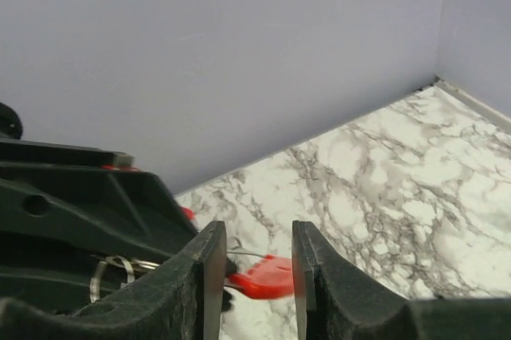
- How far is it from the fingertips to the red clip at (263,283)?
- around 1.2 inches
